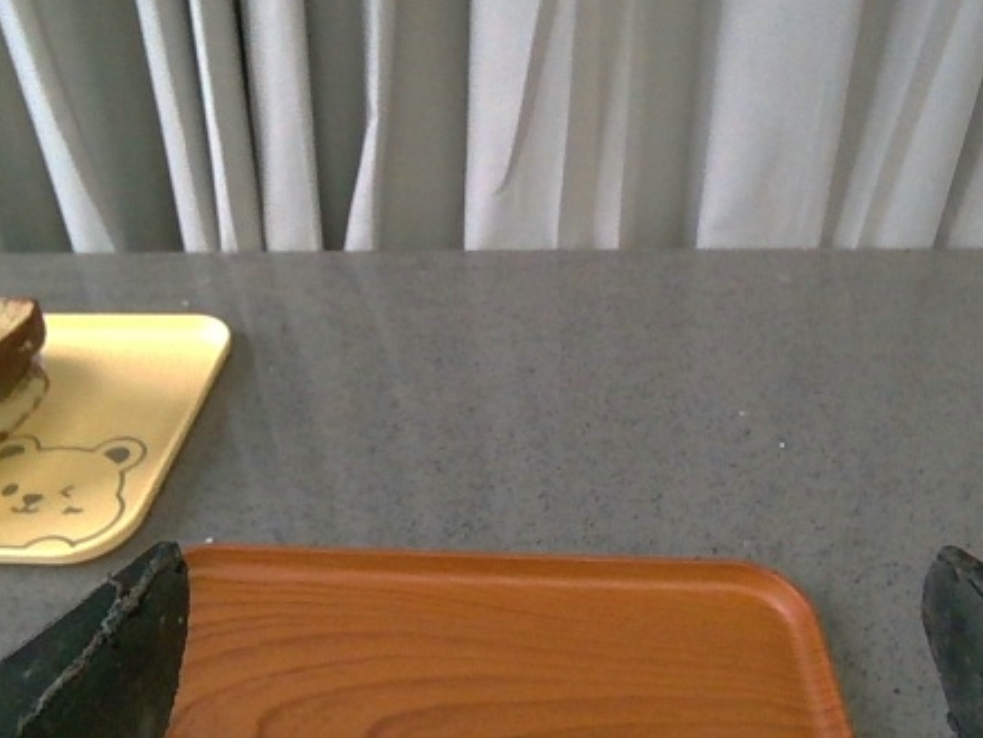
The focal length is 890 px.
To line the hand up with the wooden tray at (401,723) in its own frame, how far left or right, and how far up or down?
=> 4.1 cm left, 22.6 cm down
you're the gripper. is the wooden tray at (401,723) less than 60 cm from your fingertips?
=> Yes
